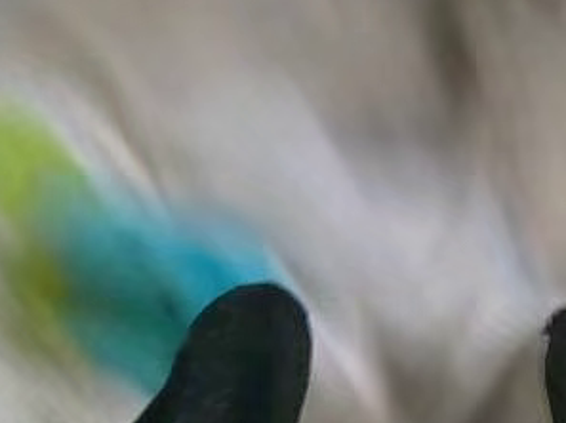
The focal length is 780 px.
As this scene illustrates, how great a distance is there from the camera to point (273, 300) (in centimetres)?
9.0

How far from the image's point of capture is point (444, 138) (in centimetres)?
33.2

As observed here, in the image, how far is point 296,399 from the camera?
81 millimetres

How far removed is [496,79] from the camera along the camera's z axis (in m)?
0.368

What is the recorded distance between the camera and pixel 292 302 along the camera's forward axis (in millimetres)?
92
